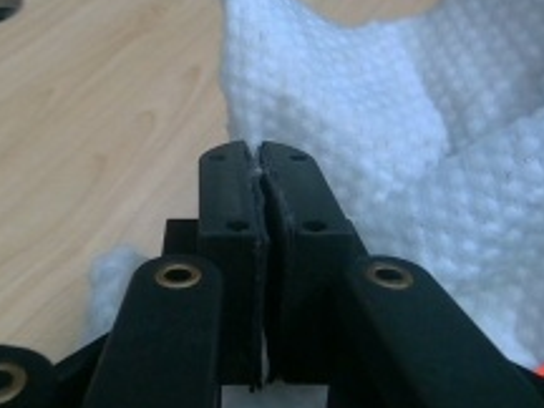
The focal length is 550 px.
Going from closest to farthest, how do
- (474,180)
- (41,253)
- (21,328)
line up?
(474,180) < (21,328) < (41,253)

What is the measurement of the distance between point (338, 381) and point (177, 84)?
0.280m

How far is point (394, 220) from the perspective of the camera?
11.3 centimetres

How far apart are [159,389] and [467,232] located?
0.077 meters

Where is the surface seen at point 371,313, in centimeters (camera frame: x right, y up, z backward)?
(1.1, -1.3, -6.7)

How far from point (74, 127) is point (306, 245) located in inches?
10.18

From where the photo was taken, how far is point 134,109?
315mm

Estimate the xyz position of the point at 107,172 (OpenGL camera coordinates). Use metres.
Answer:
(-0.089, 0.017, -0.284)

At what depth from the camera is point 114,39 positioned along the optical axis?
1.158 feet

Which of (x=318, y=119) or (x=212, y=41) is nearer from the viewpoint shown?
(x=318, y=119)

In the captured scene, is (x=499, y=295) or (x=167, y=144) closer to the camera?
(x=499, y=295)

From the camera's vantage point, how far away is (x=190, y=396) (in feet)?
0.170

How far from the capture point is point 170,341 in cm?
5.9

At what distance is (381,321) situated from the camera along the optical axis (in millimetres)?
65

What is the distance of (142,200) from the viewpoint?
0.907 ft

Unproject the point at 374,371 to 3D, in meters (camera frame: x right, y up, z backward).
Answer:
(0.011, -0.018, -0.064)

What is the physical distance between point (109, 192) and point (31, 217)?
4.1 centimetres

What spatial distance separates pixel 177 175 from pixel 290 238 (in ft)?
0.715

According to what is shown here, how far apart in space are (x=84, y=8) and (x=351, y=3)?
0.193m

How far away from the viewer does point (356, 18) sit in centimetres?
38.9

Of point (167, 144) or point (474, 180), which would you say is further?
point (167, 144)

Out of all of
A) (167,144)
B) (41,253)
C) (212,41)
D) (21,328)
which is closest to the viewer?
(21,328)

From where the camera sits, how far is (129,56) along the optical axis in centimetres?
34.4
